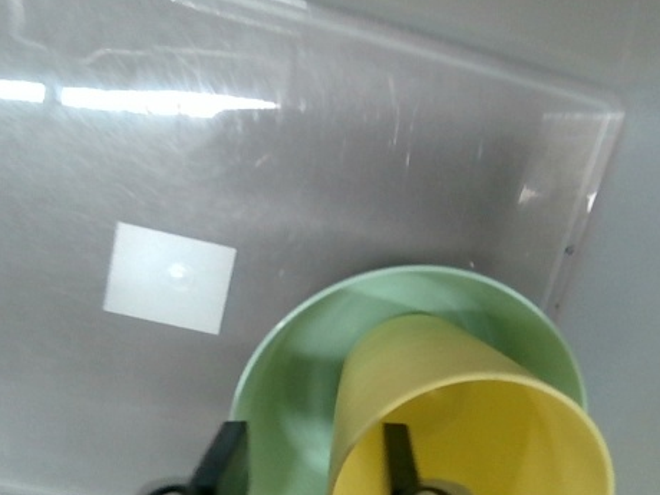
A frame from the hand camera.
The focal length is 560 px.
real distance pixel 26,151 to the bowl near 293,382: 12.6 cm.
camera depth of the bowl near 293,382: 21.3 cm.
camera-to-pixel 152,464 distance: 21.8 cm.
